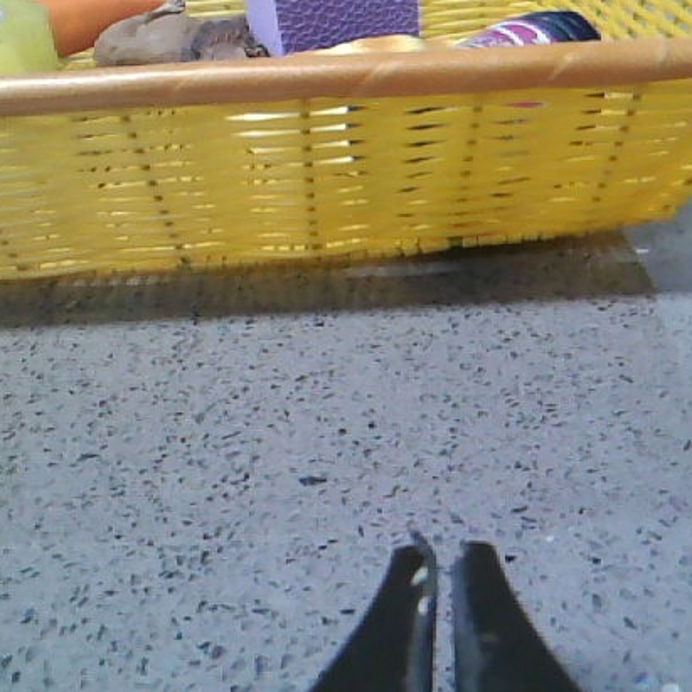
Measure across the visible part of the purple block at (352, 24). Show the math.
True span: about 7.1 cm
Opposite edges: (250, 24), (418, 24)
Span in the image = 418 - 250 = 168 px
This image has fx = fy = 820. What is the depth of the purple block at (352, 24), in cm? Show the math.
Distance from the camera = focal length * true span / span in the image = 820 * 7.1 / 168 = 34.7 cm
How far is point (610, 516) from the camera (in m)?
0.183
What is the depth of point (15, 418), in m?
0.211
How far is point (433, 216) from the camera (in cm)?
23.9
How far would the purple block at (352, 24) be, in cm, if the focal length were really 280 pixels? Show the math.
Distance from the camera = focal length * true span / span in the image = 280 * 7.1 / 168 = 11.8 cm
